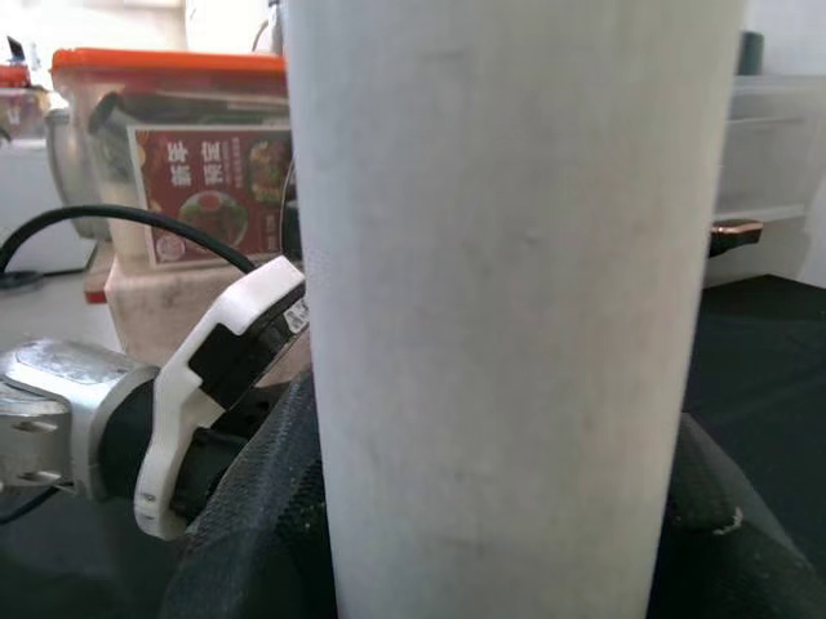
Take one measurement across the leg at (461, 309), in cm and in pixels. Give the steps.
True span ≈ 4.4 cm
Edges: (310, 309), (697, 309)
Apparent span = 697 − 310 = 387 px
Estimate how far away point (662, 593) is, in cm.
6.2
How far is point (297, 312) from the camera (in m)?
0.183
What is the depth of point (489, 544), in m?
0.053
